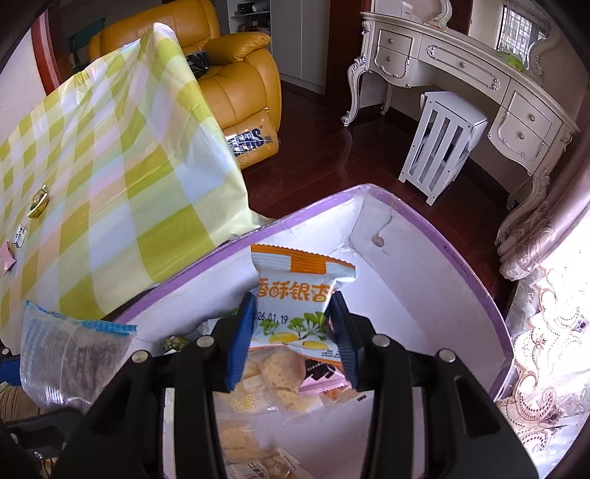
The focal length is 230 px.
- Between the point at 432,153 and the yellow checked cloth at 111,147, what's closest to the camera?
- the yellow checked cloth at 111,147
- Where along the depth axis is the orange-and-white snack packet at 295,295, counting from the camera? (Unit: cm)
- 10.5 centimeters
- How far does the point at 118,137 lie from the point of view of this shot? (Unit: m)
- 0.238 meters
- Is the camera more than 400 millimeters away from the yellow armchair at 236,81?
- yes
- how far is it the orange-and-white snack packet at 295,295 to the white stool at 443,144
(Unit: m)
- 0.973 meters
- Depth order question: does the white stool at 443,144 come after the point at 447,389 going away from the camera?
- yes
